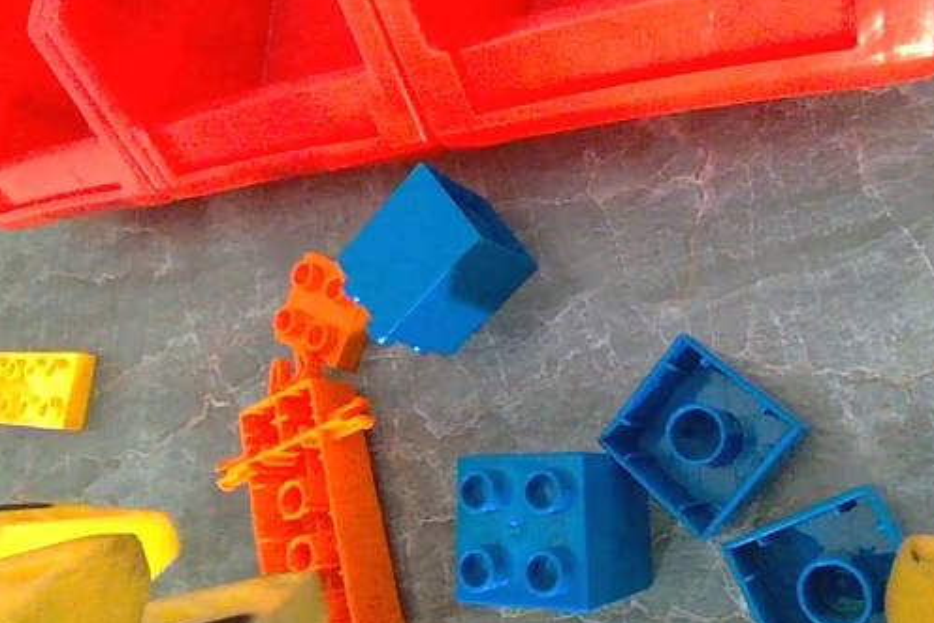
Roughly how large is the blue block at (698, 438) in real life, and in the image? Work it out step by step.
Actual size ≈ 3.3 cm
Opposite edges: (638, 390), (759, 486)
Size in pixels = √((759 - 638)² + (486 - 390)²) = 154 px
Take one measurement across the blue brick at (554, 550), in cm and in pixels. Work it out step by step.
Actual size ≈ 3.1 cm
Opposite edges: (554, 454), (554, 608)
Size in pixels = 608 - 454 = 154 px
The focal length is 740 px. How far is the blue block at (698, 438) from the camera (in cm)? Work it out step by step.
Depth = focal length · actual size / size in pixels = 740 · 3.3 / 154 = 15.9 cm
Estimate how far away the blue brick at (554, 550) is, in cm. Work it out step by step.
Depth = focal length · actual size / size in pixels = 740 · 3.1 / 154 = 14.9 cm
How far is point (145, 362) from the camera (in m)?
0.295
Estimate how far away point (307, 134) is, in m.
0.219
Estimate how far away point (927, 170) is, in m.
0.166
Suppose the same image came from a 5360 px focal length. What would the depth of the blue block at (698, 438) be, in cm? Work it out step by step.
Depth = focal length · actual size / size in pixels = 5360 · 3.3 / 154 = 114.9 cm
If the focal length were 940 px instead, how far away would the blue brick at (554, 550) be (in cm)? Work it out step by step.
Depth = focal length · actual size / size in pixels = 940 · 3.1 / 154 = 18.9 cm
